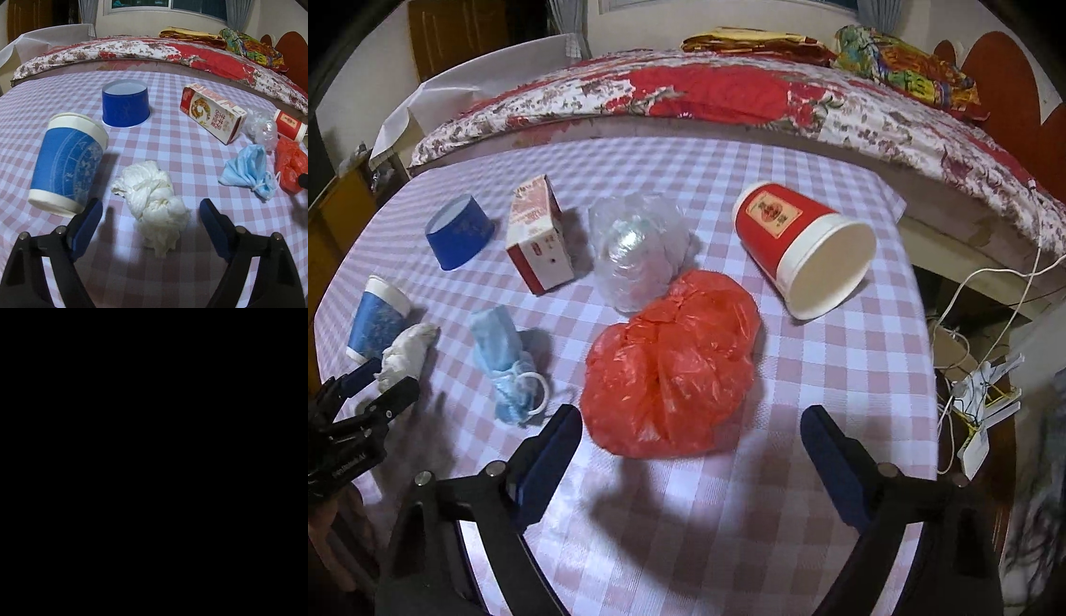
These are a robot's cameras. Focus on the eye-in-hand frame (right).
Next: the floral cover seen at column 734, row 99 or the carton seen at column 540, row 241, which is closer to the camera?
The carton

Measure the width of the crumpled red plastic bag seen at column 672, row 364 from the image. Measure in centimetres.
7.8cm

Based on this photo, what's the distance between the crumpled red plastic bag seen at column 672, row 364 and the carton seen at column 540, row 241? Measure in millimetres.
129mm

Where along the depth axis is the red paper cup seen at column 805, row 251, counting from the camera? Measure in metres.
0.133m

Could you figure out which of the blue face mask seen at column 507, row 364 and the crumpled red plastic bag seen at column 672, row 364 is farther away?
The blue face mask

